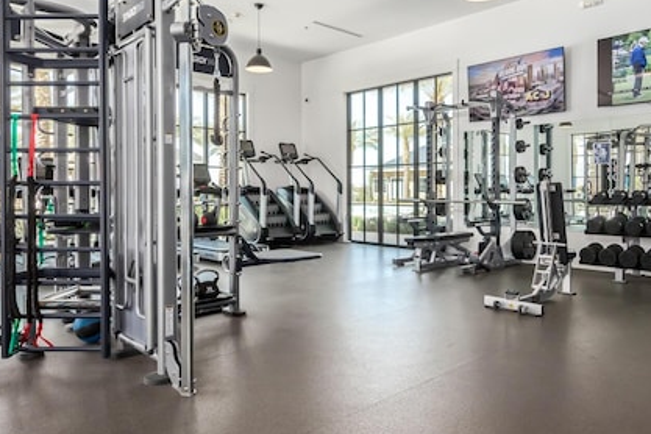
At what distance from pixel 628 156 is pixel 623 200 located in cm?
70

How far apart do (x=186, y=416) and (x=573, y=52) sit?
6.79 meters

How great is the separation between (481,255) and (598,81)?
9.22ft

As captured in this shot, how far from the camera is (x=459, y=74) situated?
27.8 ft

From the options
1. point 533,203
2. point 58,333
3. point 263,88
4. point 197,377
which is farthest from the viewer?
point 263,88

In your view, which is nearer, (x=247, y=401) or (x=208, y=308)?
(x=247, y=401)

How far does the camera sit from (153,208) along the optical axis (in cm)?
309

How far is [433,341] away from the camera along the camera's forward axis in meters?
3.86

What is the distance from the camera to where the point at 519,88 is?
7587 millimetres

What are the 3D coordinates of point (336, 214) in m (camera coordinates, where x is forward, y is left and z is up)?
(11.02, -0.25, 0.07)

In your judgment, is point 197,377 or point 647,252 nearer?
point 197,377

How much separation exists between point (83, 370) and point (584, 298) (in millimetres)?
4474

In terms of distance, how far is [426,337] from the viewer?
3.93 meters

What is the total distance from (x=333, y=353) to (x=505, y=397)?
121 centimetres

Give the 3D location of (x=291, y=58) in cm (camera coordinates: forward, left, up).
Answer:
(1143, 75, 353)

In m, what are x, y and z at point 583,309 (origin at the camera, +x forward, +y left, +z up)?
(4.71, -2.37, -0.85)

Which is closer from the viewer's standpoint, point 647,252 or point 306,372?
point 306,372

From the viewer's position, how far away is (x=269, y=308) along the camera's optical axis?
4.99 meters

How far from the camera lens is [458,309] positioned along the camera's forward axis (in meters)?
4.81

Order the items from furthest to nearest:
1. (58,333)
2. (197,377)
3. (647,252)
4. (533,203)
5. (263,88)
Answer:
(263,88) > (533,203) > (647,252) > (58,333) > (197,377)

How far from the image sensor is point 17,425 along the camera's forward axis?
2646 millimetres

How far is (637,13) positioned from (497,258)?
143 inches

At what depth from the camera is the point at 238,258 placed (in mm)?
4706
